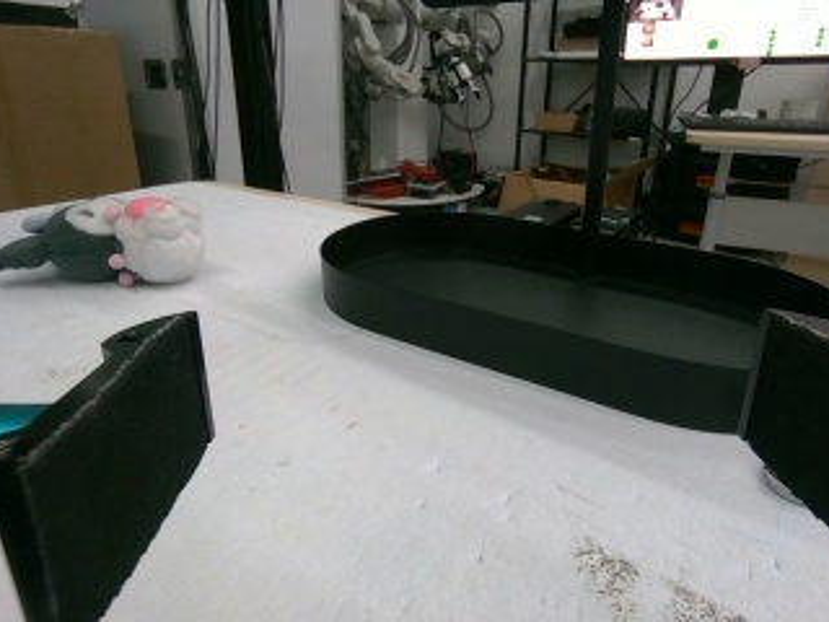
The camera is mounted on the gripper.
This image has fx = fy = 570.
If this photo were printed on clear film and viewed from the front, would the monitor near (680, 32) be on the left or right of the plush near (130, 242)? Answer: right
Filling the blank in 'the plush is to the ___ of the monitor', which word makes it true, left or right? Answer: left
If the camera's near clipping plane were pushed steadily outward, which of the monitor or the plush would get clipped first? Answer: the plush
